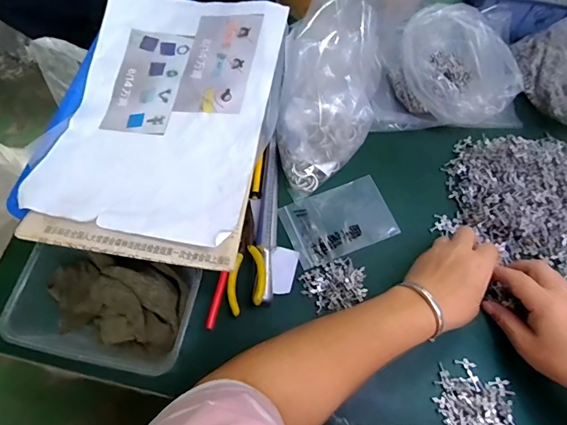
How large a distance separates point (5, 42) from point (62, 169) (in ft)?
4.310

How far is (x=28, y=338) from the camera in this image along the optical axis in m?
0.356

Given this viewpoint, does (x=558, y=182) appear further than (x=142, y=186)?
Yes

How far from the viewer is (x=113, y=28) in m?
0.449

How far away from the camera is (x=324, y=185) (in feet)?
1.578

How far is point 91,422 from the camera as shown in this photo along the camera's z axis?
1.080 metres

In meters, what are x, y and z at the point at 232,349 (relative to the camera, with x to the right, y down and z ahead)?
(-0.053, 0.141, 0.405)

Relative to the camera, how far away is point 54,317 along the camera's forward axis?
39.8cm

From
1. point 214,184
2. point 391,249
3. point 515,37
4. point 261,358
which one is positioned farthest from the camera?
point 515,37

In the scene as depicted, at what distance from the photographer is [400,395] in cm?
39.3

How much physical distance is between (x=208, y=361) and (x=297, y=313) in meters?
0.103

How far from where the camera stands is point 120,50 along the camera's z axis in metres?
0.445

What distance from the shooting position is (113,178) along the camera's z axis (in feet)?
1.246

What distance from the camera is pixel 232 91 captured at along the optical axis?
0.407 metres

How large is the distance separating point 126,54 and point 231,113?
0.506 ft

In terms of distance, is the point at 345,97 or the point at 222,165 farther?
the point at 345,97

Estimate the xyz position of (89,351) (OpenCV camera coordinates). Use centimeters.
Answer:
(-20.1, 14.4, 40.5)

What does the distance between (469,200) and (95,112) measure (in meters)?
0.436

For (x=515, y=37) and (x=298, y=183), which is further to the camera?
(x=515, y=37)

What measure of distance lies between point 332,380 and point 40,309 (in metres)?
0.288

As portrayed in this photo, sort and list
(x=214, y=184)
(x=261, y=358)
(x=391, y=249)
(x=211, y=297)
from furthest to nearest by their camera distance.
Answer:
(x=391, y=249) > (x=211, y=297) > (x=214, y=184) > (x=261, y=358)

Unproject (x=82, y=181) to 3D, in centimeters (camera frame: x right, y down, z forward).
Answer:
(-19.4, -3.0, 37.5)

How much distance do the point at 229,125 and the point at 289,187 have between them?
11.7cm
